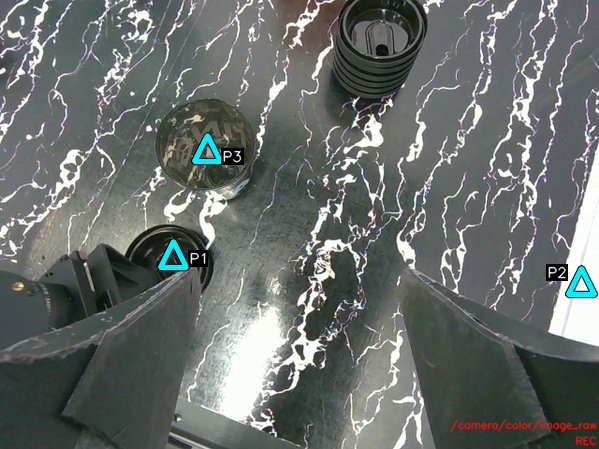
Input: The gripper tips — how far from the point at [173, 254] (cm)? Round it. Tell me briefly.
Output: Roughly 29 cm.
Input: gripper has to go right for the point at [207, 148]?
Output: nope
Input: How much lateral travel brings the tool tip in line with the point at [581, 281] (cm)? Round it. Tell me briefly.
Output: Around 32 cm right.
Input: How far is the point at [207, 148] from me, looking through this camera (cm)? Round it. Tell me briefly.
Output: Depth: 42 cm.
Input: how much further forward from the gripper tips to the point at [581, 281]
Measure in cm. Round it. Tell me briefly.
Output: 14 cm or so.
